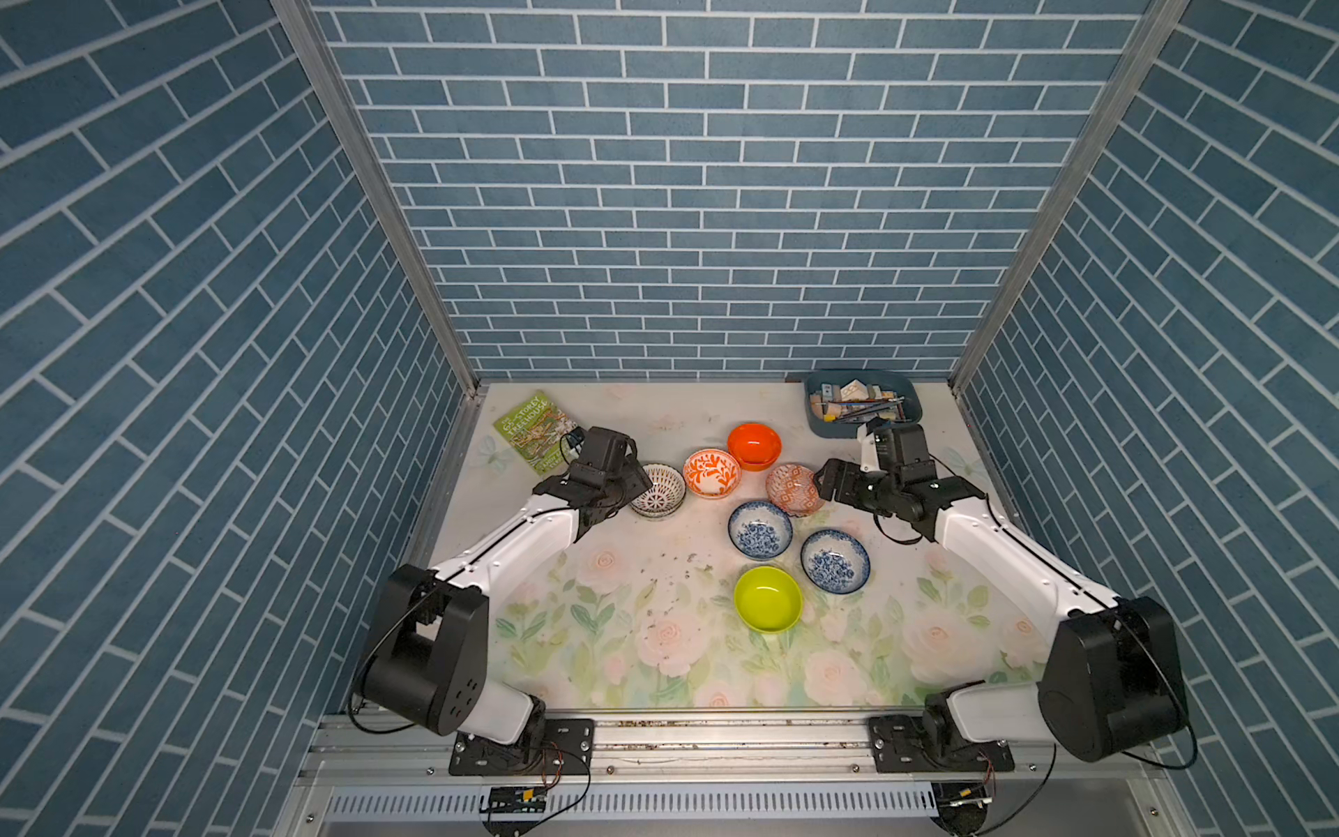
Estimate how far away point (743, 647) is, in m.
0.85
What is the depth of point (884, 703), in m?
0.80
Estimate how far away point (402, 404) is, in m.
0.99
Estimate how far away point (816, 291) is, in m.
1.08
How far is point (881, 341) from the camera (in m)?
1.18
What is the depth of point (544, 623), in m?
0.87
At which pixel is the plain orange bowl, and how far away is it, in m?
(753, 446), 1.085 m
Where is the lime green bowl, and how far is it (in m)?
(770, 600), 0.893 m
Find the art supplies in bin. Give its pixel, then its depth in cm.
(855, 401), 116.8 cm
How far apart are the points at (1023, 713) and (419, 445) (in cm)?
107.9
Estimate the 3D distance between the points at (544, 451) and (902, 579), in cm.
73.4
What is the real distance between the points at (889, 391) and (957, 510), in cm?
64.8
